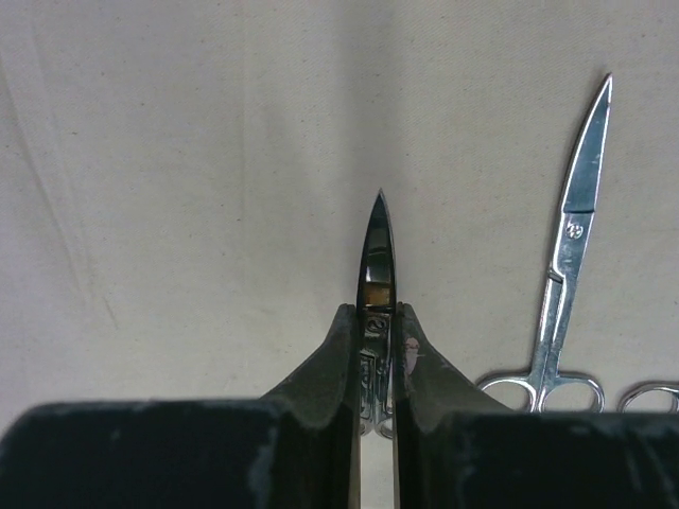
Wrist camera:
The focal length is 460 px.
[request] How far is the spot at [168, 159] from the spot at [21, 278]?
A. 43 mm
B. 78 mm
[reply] B
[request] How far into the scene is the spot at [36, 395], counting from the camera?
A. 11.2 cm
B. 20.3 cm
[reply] B
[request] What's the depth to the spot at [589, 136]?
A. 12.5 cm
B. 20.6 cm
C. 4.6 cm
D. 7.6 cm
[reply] A
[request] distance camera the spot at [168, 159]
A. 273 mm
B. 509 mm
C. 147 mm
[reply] C
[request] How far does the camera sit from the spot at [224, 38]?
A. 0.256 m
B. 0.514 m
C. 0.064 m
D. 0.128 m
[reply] D
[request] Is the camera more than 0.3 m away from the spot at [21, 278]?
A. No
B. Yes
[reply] A
